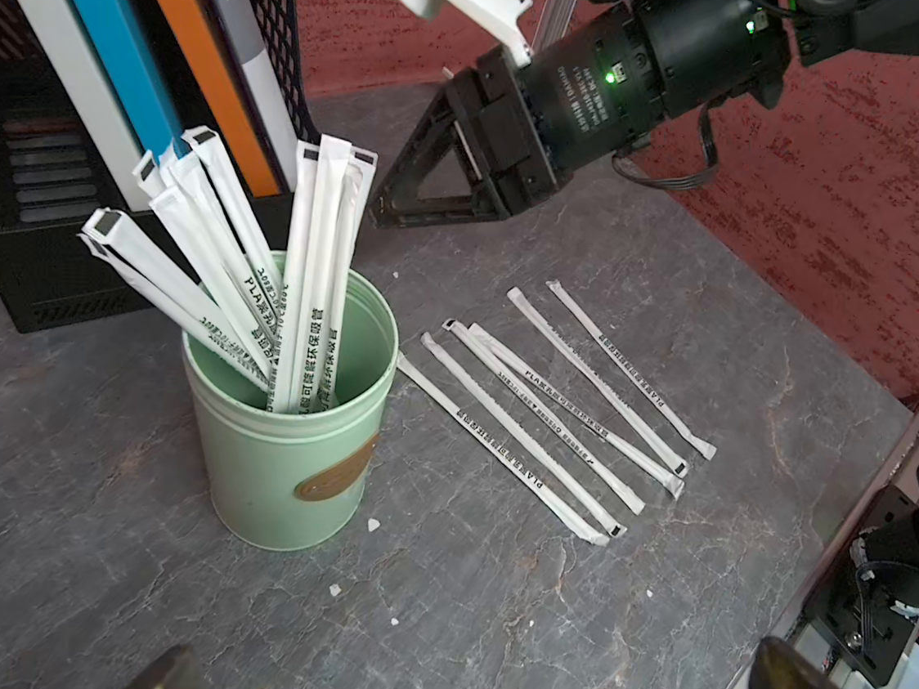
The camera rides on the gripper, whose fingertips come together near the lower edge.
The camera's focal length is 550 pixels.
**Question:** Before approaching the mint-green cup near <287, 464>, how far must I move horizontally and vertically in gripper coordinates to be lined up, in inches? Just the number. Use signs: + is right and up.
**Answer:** -4, -3

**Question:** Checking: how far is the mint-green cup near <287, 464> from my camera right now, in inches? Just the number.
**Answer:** 11

